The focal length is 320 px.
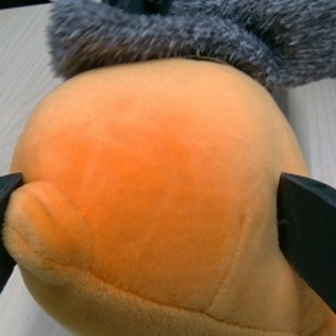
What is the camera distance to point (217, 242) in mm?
79

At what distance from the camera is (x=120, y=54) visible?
0.121m

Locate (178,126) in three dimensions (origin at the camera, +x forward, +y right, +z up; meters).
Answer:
(0.083, 0.002, 0.011)

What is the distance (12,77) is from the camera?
324 millimetres

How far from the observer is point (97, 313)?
77mm

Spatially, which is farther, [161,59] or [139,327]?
[161,59]

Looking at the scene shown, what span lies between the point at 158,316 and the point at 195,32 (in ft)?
0.340

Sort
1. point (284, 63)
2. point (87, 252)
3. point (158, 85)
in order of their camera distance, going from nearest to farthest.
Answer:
point (87, 252) < point (158, 85) < point (284, 63)

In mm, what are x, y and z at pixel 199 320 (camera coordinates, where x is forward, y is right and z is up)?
(79, 7, -38)

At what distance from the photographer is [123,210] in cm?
7.5

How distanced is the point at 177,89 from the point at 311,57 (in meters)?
0.078

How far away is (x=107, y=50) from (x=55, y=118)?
0.151 ft

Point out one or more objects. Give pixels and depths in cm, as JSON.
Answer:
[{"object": "grey cloth", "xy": [220, 32], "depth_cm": 13.4}, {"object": "orange toy", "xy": [155, 213], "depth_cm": 7.6}]

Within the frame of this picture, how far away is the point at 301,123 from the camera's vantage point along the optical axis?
0.756 ft

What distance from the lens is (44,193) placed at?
72 mm

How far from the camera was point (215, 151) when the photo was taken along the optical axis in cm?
8.1

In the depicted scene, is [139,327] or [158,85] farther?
[158,85]
